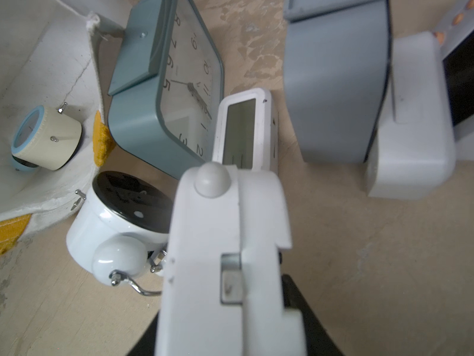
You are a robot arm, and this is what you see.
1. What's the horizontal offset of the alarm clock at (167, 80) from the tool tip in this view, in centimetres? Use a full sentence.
Compared with the fingertips, the alarm clock at (167, 80) sits off to the side by 5.0 cm left.
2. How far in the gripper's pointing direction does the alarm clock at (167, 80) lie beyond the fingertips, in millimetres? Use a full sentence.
The forward distance from the fingertips along the approach axis to the alarm clock at (167, 80) is 95 mm.
